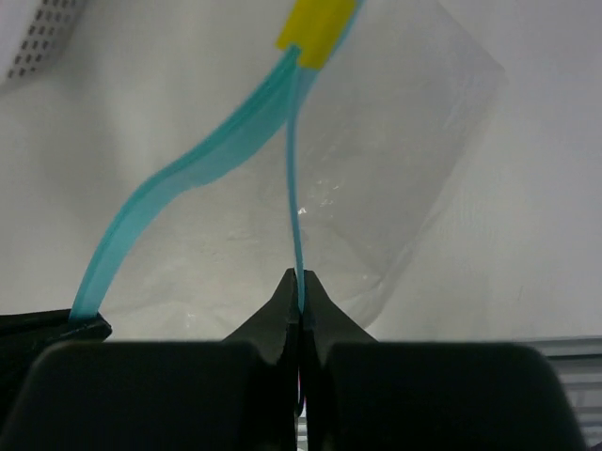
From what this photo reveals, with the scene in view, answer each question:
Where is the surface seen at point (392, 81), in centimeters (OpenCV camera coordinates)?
(6.8, -11.4, 28.2)

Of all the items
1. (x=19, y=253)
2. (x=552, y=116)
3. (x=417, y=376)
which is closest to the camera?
(x=417, y=376)

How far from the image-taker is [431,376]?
1.28 inches

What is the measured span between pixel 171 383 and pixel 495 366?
2.9cm

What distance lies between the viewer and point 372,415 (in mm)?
30

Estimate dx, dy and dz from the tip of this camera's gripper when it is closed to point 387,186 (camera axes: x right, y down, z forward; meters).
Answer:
(0.070, -0.055, 0.157)

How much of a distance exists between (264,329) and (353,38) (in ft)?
0.837

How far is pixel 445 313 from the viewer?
33.9 centimetres

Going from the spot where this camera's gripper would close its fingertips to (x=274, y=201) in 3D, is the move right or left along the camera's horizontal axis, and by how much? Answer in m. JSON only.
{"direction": "left", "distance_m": 0.024}

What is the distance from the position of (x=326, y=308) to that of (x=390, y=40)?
244 mm

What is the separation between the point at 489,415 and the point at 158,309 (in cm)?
36.2

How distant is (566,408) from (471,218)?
305mm

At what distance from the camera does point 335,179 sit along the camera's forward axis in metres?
0.306

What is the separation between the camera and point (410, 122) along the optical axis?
29.0 cm

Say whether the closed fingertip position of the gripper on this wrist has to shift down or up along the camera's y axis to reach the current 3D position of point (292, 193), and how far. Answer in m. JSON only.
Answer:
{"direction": "up", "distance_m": 0.050}

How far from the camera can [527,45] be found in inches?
10.67

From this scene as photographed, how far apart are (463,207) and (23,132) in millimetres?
374

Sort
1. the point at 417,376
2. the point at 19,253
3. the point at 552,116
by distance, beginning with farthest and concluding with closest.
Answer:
the point at 19,253 → the point at 552,116 → the point at 417,376

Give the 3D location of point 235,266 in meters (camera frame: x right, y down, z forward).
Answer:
(-0.063, 0.033, 0.334)

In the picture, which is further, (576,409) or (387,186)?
(576,409)

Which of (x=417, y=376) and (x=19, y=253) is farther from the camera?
(x=19, y=253)

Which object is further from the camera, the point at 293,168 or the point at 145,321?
the point at 145,321

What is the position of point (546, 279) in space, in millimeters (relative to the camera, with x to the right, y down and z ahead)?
(216, 45, 326)

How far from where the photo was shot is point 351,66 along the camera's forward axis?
0.280 m

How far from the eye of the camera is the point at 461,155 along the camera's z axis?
29.6 cm

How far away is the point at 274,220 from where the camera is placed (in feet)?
1.046

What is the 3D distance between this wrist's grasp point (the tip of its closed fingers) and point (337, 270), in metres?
0.185
